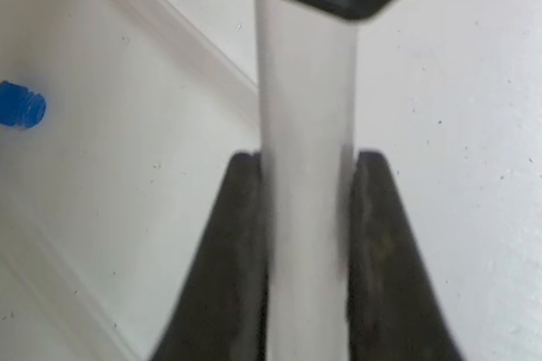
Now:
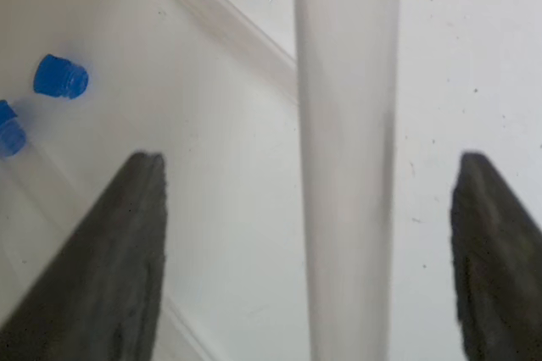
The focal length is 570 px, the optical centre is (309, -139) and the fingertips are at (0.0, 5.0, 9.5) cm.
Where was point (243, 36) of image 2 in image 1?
[210, 66]
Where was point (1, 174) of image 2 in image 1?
out of view
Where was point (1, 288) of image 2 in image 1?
out of view
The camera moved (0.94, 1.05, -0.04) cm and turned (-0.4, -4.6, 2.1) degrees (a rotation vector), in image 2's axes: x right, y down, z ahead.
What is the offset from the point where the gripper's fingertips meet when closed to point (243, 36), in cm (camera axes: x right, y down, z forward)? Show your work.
In image 1: (210, 66)
Lens distortion: small, but non-square pixels can throw off triangulation
Depth ≈ 26.4 cm
Right of the camera ≈ -3.1 cm
Down from the camera ≈ 7.6 cm
Offset = (right, down, depth) − fingertips = (-3.1, 7.6, 26.4) − (0.0, 5.0, 9.5) = (-3.1, 2.6, 16.9) cm
Would closing now pinch that exact spot? no
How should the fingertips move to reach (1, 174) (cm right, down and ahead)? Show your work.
In image 1: out of view, so can't triangulate
Depth ≈ 25.8 cm
Right of the camera ≈ -14.0 cm
Down from the camera ≈ 13.3 cm
Offset = (right, down, depth) − fingertips = (-14.0, 13.3, 25.8) − (0.0, 5.0, 9.5) = (-14.0, 8.3, 16.3) cm
Would closing now pinch that exact spot? no
